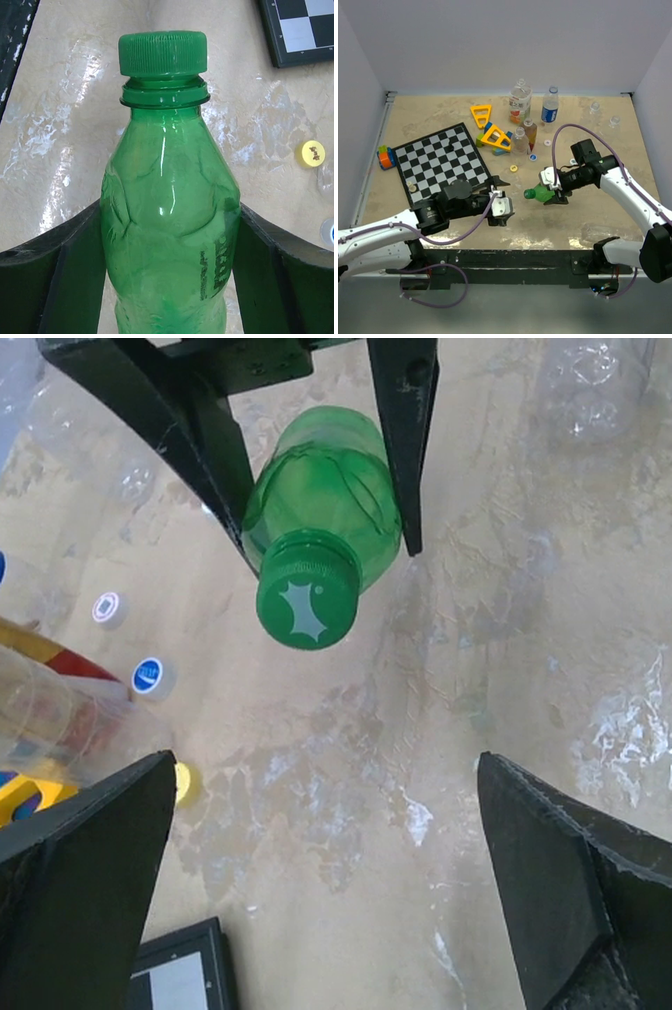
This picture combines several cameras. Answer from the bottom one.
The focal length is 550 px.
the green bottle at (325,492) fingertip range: 3.7in
